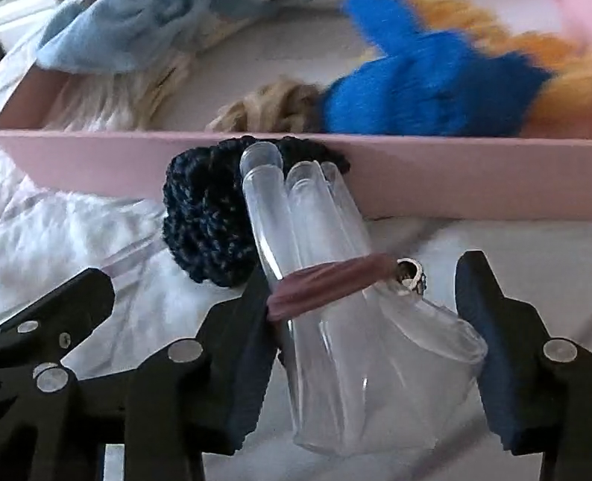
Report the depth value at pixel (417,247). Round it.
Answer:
0.17 m
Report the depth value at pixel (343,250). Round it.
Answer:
0.11 m
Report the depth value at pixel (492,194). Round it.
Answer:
0.15 m
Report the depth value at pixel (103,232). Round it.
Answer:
0.21 m
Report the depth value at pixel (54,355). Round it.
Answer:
0.13 m
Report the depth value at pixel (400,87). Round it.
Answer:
0.13 m
